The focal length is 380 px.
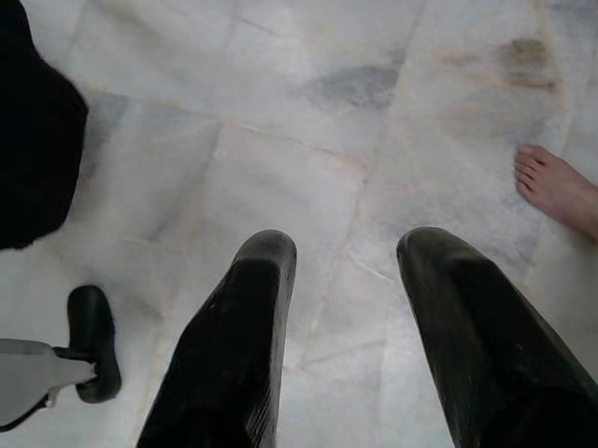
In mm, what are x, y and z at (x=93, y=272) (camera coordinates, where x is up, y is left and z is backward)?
(-92, 357, -642)

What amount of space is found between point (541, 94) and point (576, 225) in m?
0.232

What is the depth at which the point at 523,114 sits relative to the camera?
64.8 cm

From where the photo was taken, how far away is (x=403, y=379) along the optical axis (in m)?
0.621

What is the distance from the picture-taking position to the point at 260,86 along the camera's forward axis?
65.7cm

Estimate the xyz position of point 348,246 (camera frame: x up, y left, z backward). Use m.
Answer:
(-0.047, -0.080, -0.635)

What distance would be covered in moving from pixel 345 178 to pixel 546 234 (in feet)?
1.137

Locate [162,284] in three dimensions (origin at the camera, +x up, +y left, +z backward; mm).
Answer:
(-111, 237, -637)

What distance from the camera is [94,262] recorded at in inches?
25.27

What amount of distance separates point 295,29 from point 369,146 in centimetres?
24.4

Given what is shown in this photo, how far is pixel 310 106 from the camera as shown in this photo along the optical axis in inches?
25.71

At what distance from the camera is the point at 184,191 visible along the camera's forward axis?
2.123 feet

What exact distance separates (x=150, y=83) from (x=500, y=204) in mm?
640

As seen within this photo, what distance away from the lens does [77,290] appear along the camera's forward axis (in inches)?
24.23

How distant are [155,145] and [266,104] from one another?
0.676ft

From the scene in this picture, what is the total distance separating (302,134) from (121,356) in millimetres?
487

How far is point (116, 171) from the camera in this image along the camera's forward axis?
650mm

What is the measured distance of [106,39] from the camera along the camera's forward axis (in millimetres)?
663
